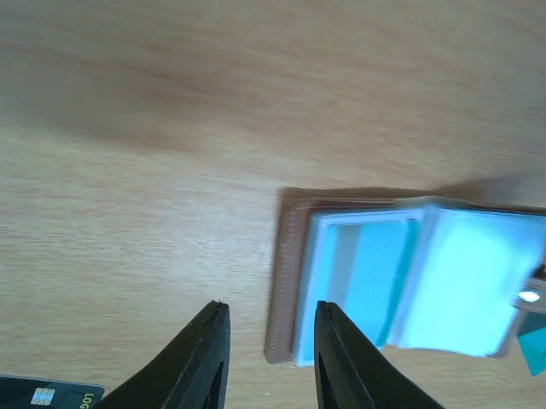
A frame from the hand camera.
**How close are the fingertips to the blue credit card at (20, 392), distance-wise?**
About 0.15m.

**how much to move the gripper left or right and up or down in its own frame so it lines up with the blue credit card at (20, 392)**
Left: 0.12m, down: 0.08m.

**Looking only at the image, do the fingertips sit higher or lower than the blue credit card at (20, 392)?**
Higher.

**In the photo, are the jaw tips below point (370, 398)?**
No.

